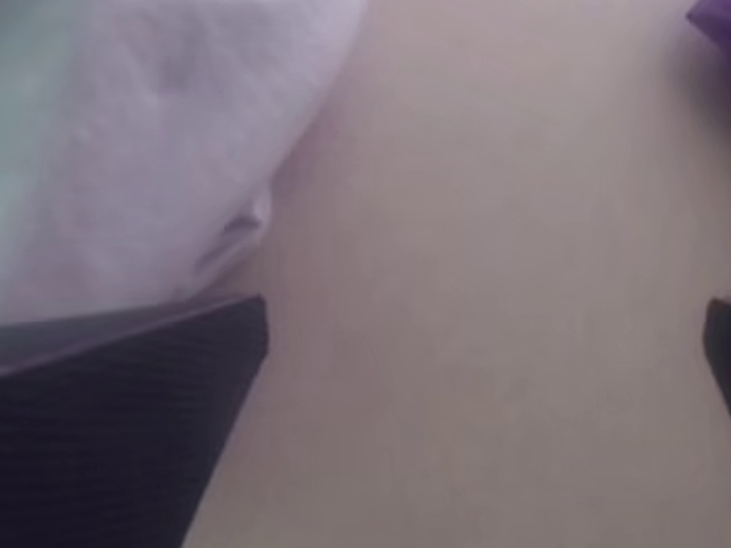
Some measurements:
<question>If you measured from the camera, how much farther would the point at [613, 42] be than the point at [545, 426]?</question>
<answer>Estimated 56 millimeters.</answer>
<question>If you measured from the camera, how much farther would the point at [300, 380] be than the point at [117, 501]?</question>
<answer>Estimated 204 millimeters.</answer>
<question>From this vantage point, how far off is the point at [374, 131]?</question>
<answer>Somewhere near 313 millimeters.</answer>
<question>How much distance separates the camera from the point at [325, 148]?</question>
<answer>Depth: 308 millimeters.</answer>
